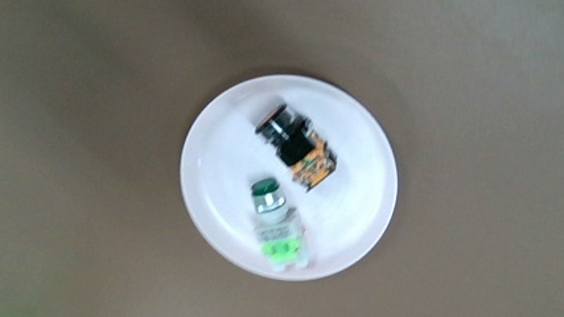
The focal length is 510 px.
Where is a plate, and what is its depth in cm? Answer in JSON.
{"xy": [345, 213], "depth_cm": 43.7}
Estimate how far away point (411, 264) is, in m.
0.45
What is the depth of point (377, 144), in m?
0.41
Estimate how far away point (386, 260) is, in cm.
45.5
